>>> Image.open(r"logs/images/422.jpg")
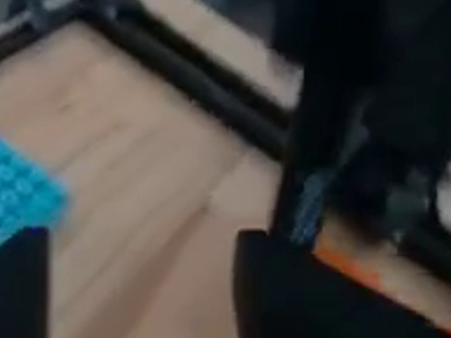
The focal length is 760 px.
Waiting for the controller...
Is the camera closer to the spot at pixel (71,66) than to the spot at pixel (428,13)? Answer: No
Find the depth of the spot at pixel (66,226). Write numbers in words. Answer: Sixty-four centimetres
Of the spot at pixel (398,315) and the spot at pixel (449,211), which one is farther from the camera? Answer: The spot at pixel (449,211)
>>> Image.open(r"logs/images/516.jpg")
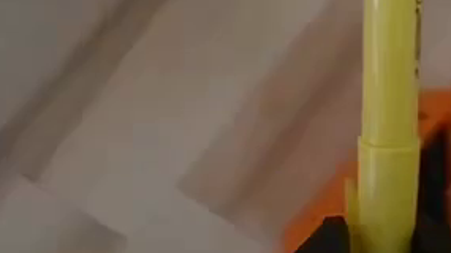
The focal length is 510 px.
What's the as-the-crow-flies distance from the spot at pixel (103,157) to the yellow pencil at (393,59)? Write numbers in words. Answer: Fifteen centimetres
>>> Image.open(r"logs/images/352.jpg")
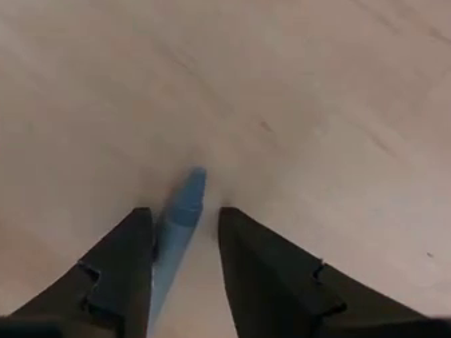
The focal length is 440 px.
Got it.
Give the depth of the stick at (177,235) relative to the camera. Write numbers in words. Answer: Ten centimetres
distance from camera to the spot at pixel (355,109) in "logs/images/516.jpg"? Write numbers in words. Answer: Twenty centimetres
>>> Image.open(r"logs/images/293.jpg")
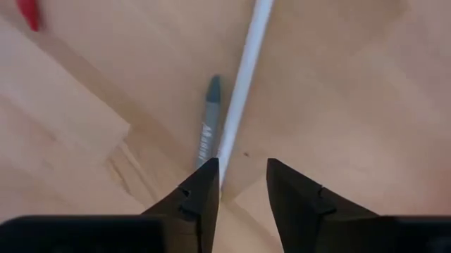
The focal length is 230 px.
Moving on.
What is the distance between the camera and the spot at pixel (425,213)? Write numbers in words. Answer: Thirteen centimetres
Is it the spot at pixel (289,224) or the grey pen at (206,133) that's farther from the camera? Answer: The grey pen at (206,133)
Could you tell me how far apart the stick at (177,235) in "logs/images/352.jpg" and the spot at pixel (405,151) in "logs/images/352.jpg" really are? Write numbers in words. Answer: Five centimetres
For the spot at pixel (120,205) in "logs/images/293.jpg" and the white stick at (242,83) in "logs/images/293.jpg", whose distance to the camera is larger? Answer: The spot at pixel (120,205) in "logs/images/293.jpg"
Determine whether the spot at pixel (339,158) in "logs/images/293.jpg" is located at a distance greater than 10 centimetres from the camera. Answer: Yes
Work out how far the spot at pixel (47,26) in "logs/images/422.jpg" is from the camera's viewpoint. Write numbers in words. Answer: Eighty-one centimetres
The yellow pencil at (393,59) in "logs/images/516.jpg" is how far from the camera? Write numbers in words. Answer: Eight centimetres
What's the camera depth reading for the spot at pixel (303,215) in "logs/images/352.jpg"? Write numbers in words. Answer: Ten centimetres
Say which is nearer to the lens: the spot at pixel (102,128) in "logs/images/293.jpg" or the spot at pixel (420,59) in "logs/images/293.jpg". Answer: The spot at pixel (420,59) in "logs/images/293.jpg"
